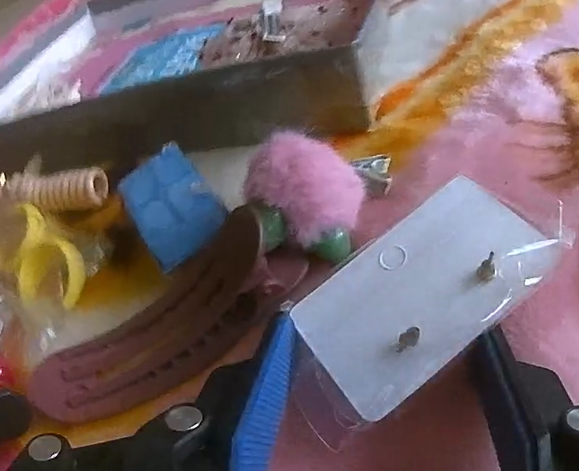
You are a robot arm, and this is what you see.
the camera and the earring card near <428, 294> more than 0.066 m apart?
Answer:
Yes.
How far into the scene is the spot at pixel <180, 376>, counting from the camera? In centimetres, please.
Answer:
14.6 cm.
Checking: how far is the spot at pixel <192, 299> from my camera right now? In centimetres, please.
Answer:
14.9 cm.
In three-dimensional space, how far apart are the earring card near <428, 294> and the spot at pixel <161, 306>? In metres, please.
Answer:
0.089 m.
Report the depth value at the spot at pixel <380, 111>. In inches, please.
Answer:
8.0 in.
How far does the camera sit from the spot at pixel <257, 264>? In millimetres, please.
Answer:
136 mm.
